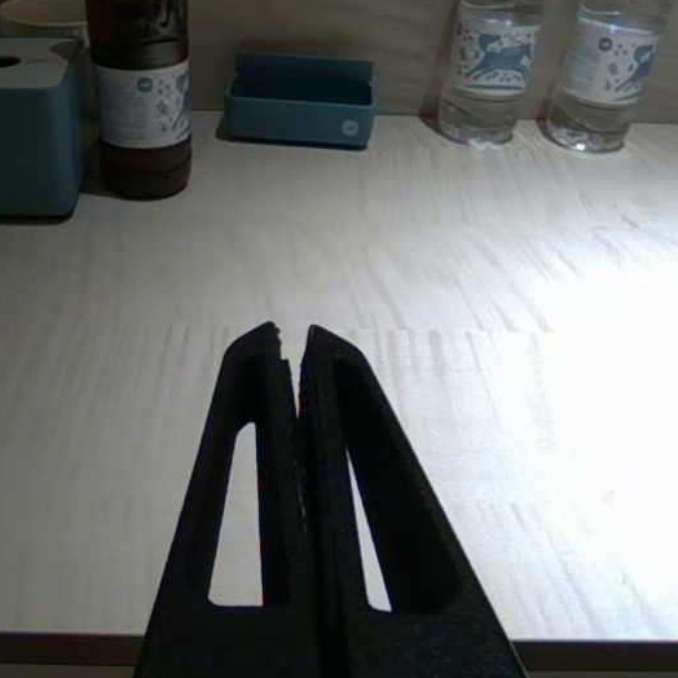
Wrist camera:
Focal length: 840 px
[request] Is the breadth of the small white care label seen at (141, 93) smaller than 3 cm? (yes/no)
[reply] no
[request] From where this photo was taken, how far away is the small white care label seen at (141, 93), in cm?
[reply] Looks like 53.9 cm.
